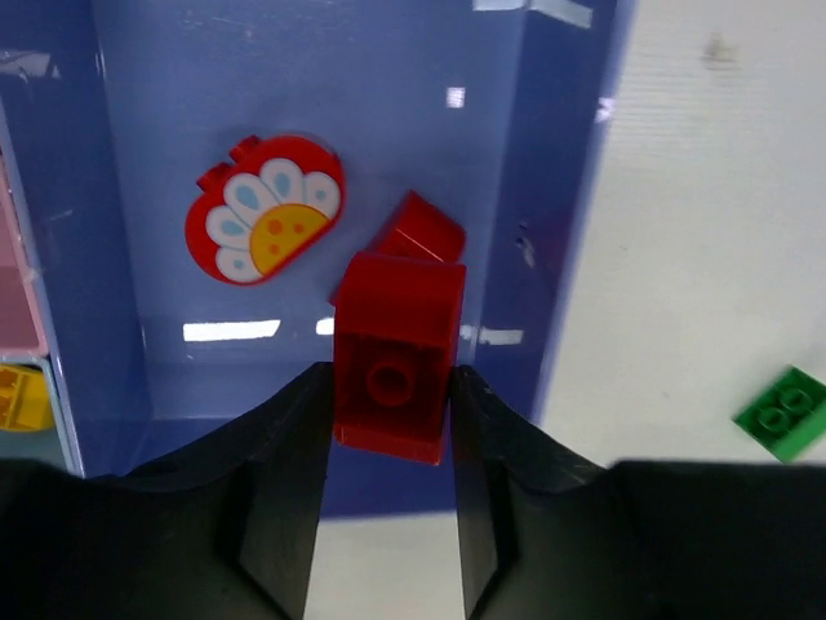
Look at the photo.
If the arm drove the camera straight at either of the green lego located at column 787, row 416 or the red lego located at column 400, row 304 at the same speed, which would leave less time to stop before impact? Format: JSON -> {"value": "the red lego"}
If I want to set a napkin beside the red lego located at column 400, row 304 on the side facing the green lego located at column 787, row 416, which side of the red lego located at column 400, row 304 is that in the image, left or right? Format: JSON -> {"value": "right"}
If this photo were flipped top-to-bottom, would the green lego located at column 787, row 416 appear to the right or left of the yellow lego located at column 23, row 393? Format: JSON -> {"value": "right"}
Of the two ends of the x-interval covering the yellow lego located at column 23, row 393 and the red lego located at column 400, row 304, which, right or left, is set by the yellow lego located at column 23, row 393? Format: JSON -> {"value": "left"}
